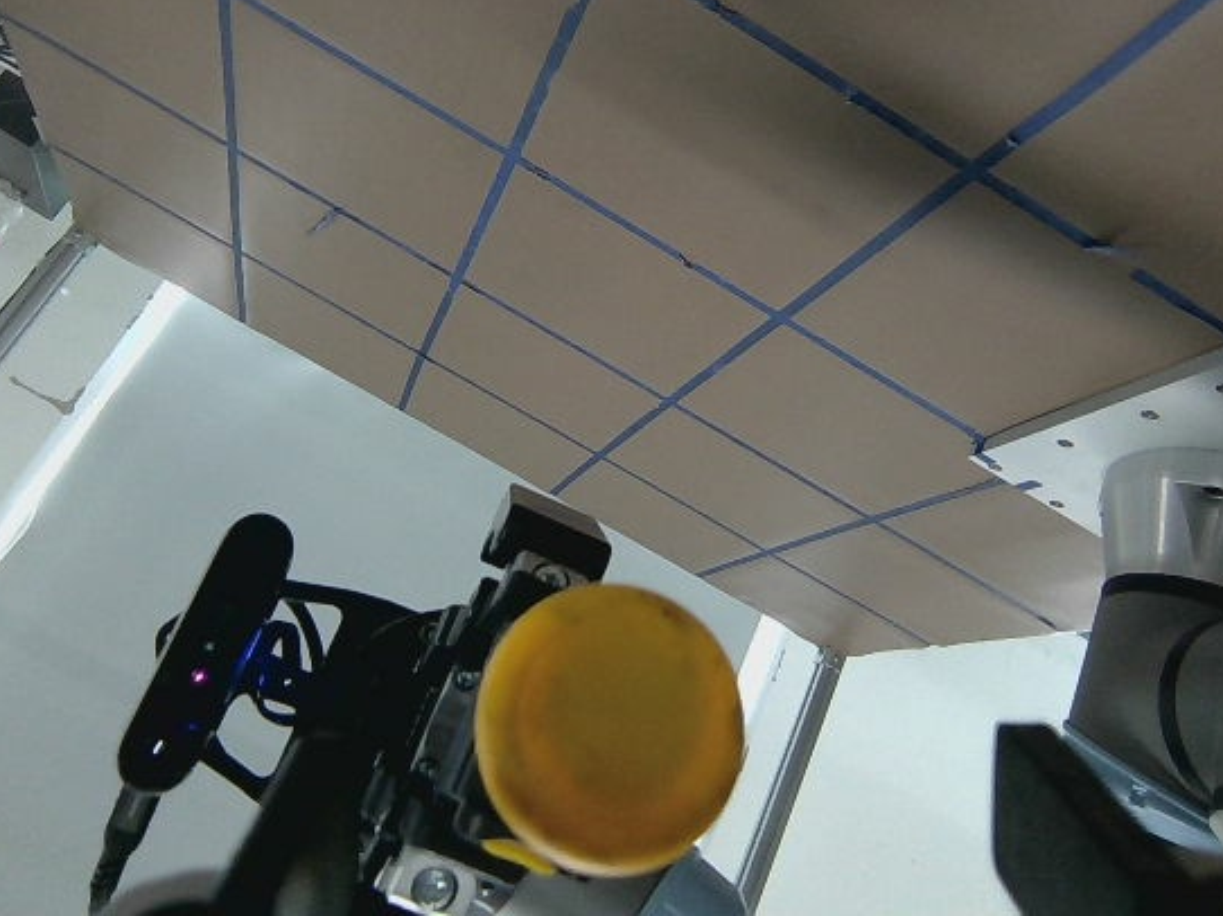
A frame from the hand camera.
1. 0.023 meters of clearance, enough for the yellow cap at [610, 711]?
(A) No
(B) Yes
(A)
